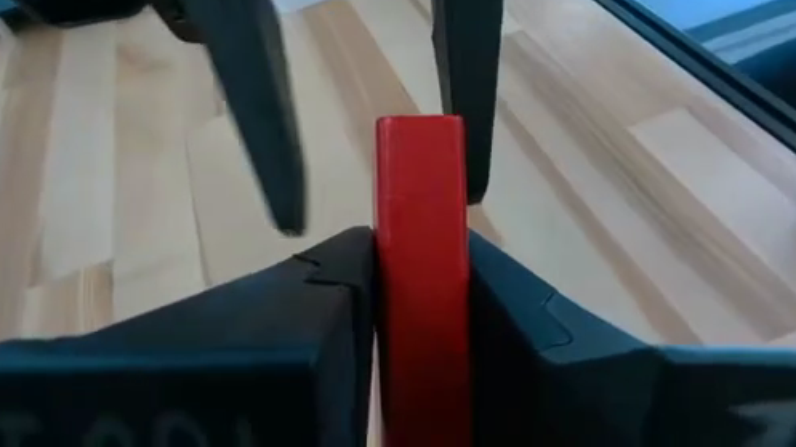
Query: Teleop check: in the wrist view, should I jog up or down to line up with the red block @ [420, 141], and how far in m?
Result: 0.030 m up
